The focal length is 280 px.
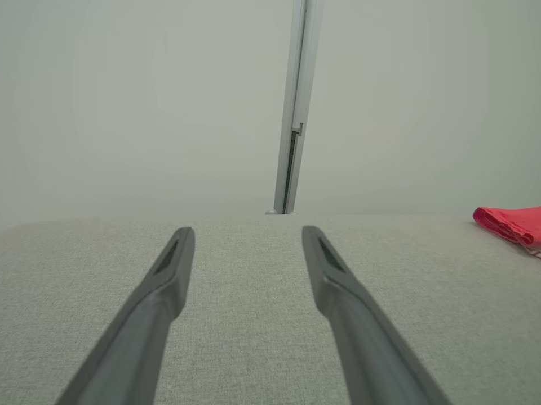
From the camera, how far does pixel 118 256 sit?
13.58 inches

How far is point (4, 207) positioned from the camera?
721mm

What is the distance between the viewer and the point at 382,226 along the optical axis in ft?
1.64

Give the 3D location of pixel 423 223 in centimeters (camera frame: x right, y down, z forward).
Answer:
(29.7, 4.1, 54.5)

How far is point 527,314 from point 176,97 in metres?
0.77

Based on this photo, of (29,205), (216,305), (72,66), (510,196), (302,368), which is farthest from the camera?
(510,196)

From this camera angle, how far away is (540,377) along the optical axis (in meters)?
0.24

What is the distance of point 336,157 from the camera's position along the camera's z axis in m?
0.81

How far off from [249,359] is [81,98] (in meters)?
0.74

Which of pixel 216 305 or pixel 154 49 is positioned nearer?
pixel 216 305

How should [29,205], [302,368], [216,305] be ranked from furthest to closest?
[29,205]
[216,305]
[302,368]

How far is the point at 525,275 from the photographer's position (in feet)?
1.27

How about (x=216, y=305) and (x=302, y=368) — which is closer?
(x=302, y=368)

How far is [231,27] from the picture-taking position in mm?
658

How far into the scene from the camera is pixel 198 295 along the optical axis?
28.5 cm

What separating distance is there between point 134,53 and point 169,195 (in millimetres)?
367

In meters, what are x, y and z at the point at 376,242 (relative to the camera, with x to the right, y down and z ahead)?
(0.164, 0.062, 0.433)

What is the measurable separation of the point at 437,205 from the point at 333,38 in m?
0.61

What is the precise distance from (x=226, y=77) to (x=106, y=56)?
0.29 metres

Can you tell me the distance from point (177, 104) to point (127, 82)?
127 mm

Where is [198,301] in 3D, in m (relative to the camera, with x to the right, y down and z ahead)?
(-0.076, 0.104, 0.279)

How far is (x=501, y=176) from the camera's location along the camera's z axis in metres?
0.91

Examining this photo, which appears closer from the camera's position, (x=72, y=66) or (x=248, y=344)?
(x=248, y=344)
